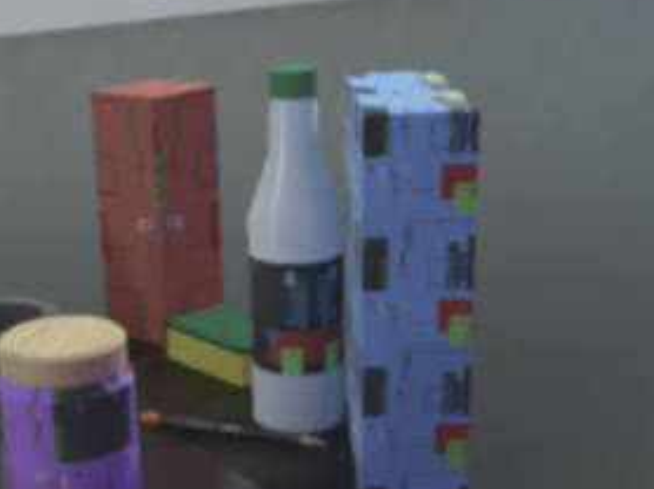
Measured from the camera, the farther of the sponge at pixel (215, 344) and the bottle at pixel (297, 269) is the sponge.
In camera coordinates, the jar at pixel (71, 476) has a depth of 48.8 cm.
Measured in 3D, the distance from the jar at pixel (71, 476) to the point at (248, 483) is 18.3 cm.
Out of the point at (452, 102) and the point at (321, 245), closest to the camera is the point at (452, 102).
The camera is separated from the point at (248, 483) by 65.5 cm.
The estimated depth of the point at (250, 382) from the camera is 81.4 cm.
